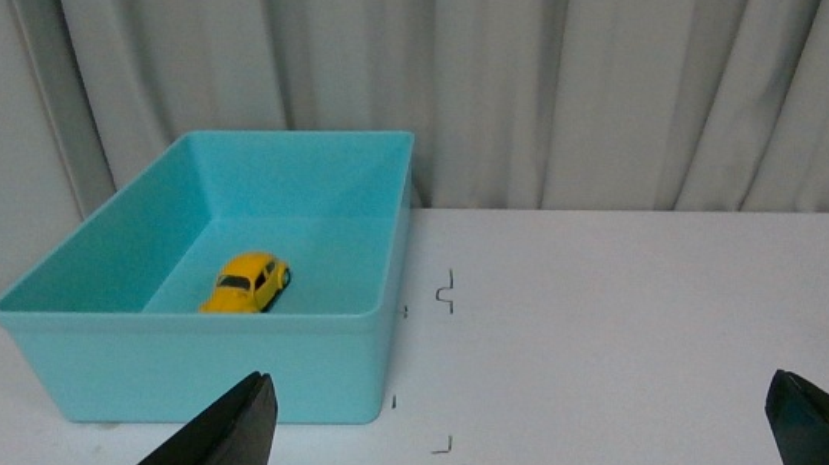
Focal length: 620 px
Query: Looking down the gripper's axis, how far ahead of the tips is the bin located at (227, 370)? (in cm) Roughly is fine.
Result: 22 centimeters
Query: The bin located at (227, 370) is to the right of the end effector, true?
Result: no
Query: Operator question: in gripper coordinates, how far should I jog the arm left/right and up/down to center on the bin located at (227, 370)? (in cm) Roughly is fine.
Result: 15 centimeters left, 19 centimeters down
